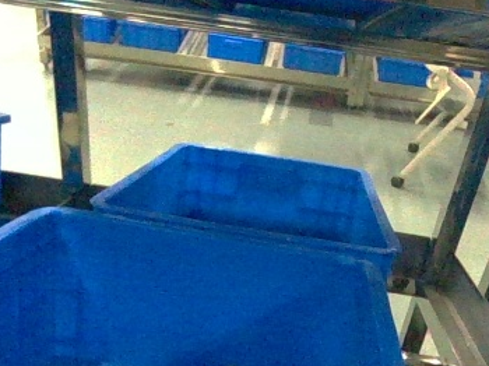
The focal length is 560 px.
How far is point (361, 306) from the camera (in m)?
0.49
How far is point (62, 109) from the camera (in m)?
0.91
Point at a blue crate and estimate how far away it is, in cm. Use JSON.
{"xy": [315, 206], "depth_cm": 96.9}
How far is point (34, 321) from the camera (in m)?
0.53
